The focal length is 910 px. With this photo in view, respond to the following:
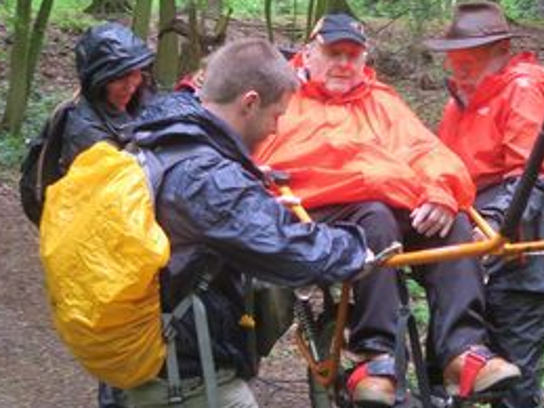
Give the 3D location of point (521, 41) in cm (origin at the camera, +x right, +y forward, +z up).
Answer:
(482, 1719, 315)

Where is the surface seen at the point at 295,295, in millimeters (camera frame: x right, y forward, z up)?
(92, 3492, -346)

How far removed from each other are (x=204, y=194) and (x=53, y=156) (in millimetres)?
1931

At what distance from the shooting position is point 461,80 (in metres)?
4.12

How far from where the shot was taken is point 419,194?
11.8 ft

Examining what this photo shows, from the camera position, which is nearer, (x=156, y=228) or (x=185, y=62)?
(x=156, y=228)

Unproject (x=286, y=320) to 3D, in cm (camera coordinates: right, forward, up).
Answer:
(6, 341, -43)

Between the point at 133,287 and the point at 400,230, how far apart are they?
1.30 metres

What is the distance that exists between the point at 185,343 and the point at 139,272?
0.37 meters

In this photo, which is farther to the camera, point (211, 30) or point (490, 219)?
point (211, 30)

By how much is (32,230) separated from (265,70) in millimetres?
7343

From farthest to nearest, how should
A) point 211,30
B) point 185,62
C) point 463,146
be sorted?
point 211,30, point 185,62, point 463,146

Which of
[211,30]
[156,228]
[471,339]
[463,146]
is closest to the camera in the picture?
[156,228]

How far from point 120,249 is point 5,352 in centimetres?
451

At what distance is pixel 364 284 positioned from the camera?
3438mm

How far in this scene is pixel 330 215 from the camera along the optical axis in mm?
3596

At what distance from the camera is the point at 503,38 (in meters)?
3.91

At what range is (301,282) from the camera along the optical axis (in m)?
2.83

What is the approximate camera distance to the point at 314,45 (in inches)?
158

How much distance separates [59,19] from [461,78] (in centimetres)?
1476

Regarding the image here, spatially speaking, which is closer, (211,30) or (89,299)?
(89,299)

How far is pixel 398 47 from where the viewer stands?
1571 centimetres

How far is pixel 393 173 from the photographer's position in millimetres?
3582
